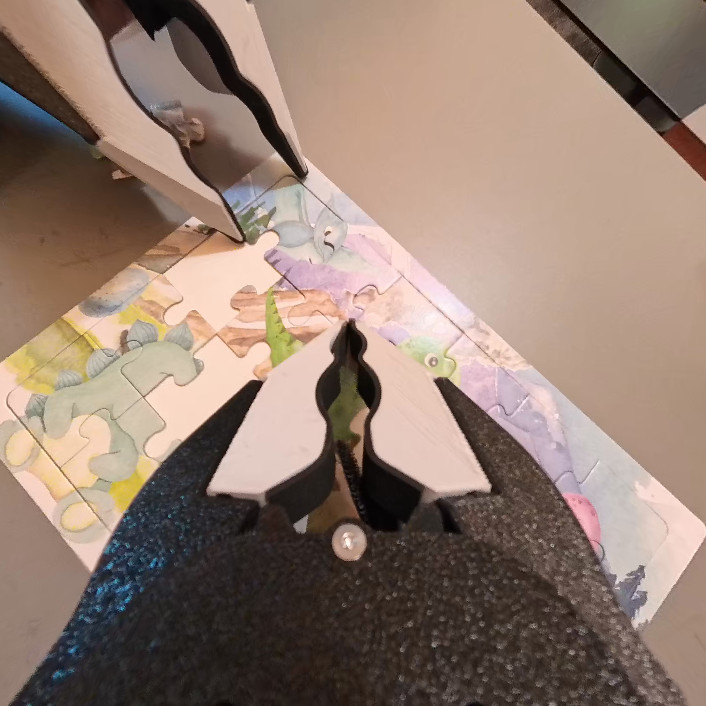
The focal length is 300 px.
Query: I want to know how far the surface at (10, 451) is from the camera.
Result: about 140 millimeters
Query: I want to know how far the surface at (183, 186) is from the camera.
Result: about 129 millimeters
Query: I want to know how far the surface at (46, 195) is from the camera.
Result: about 165 millimeters
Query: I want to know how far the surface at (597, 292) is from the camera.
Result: about 168 millimeters
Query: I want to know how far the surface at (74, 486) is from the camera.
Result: about 138 millimeters
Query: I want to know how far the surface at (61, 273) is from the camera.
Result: about 157 millimeters
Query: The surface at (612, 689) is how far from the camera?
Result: about 37 millimeters
